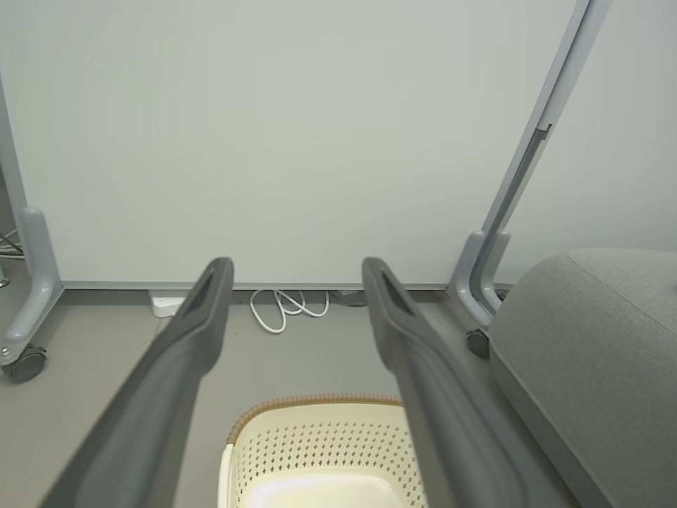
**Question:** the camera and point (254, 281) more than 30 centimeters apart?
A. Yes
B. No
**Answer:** A. Yes

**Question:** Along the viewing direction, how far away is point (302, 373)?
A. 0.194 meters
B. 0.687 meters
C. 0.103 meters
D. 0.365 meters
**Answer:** B. 0.687 meters

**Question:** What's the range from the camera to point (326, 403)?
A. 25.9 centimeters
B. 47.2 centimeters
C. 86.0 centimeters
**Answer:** B. 47.2 centimeters

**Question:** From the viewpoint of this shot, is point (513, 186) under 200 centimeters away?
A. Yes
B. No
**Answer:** A. Yes

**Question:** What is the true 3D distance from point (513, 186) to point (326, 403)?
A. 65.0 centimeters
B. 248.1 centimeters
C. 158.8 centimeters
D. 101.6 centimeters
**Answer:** A. 65.0 centimeters

